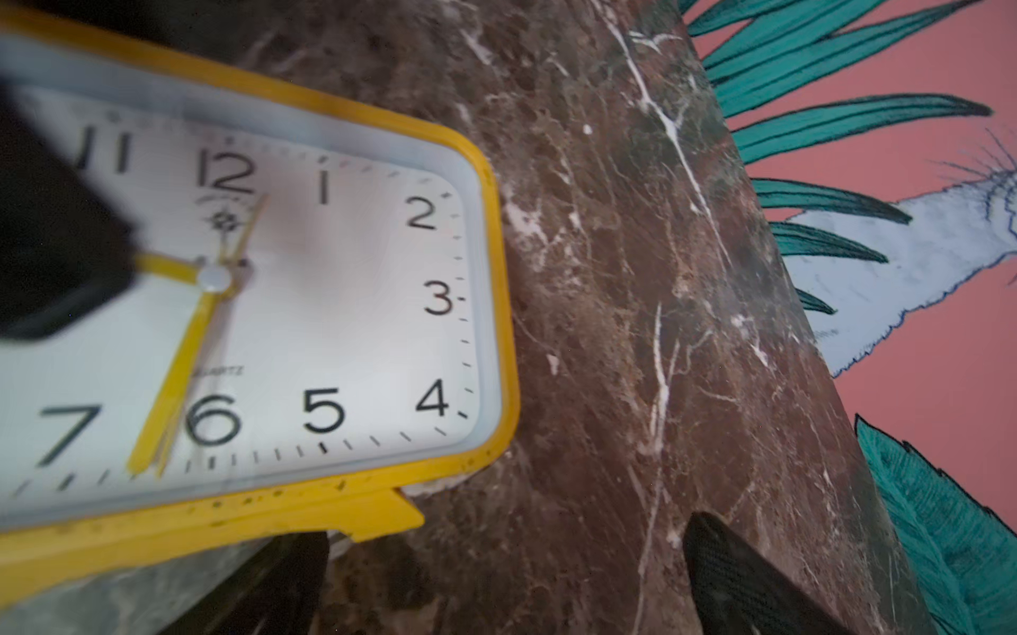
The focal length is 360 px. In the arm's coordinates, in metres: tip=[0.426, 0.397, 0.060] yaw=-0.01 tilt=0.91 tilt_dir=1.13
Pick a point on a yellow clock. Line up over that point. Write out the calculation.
Yellow clock: at (294, 373)
Spot straight below the gripper: (452, 511)
Offset right in the picture ≈ -0.056 m
Offset up in the picture ≈ 0.040 m
Picture right, in the arm's axes = (cos(yaw), sin(yaw)) = (cos(-0.01), sin(-0.01)) = (1.000, -0.010)
Picture up, in the arm's axes = (-sin(yaw), cos(yaw)) = (0.010, 1.000)
Move = offset right · picture right + offset up · picture up = -0.056 · (1.000, -0.010) + 0.040 · (0.010, 1.000) = (-0.056, 0.041) m
Goal = tip + move = (0.426, 0.397) + (-0.056, 0.041) = (0.370, 0.438) m
Length of the move = √((-0.056)² + 0.041²) = 0.069 m
Lined up to begin with (within 0.02 m)? 0.069 ≥ 0.02, so no
